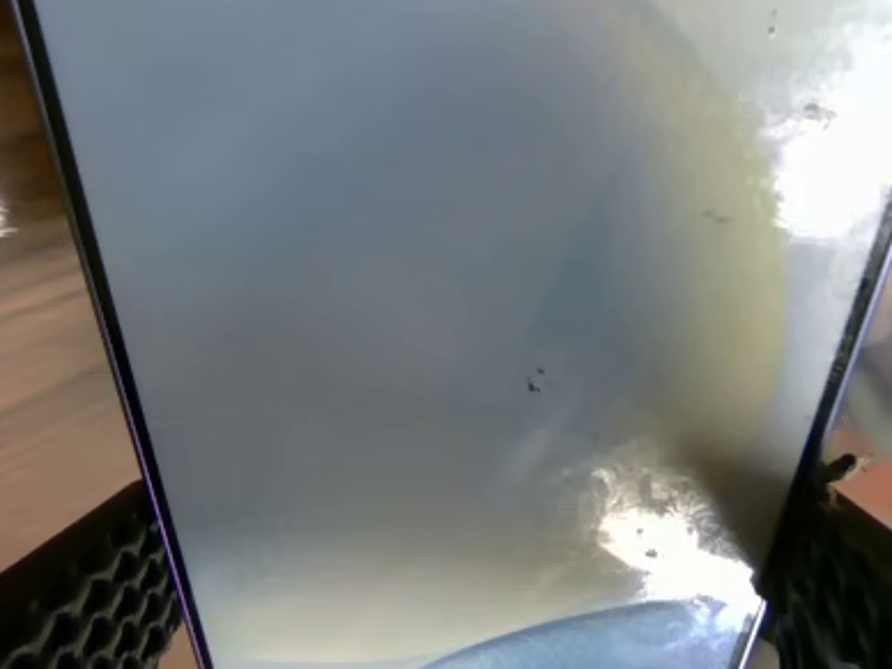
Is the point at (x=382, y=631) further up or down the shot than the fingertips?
down

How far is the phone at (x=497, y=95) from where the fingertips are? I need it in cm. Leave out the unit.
5.7

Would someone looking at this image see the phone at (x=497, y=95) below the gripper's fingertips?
no

